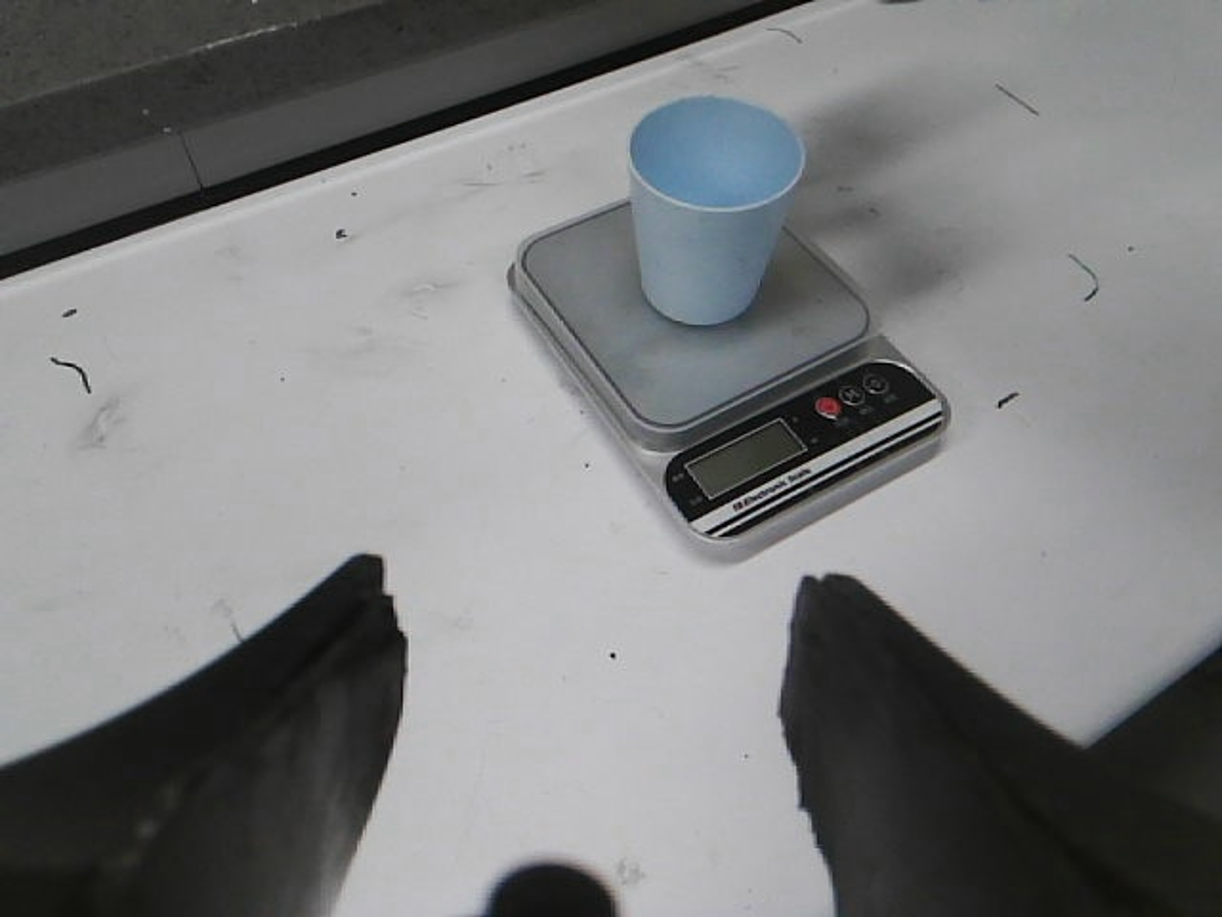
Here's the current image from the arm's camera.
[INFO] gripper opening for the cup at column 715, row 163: 65 mm.
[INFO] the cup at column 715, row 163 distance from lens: 437 mm.
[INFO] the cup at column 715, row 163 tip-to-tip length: 100 mm.
